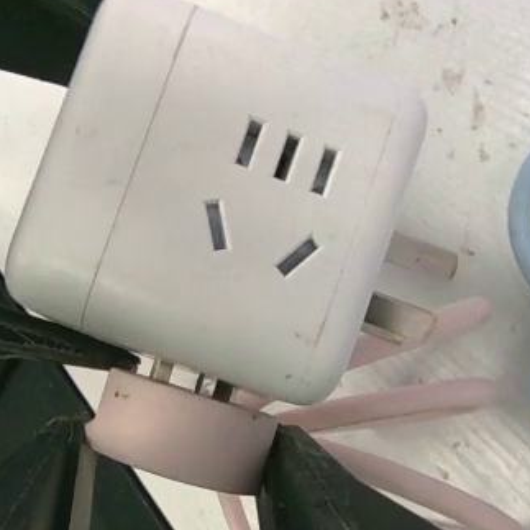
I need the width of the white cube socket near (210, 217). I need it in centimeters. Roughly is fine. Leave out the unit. 6
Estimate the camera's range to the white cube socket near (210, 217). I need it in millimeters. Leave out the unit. 110
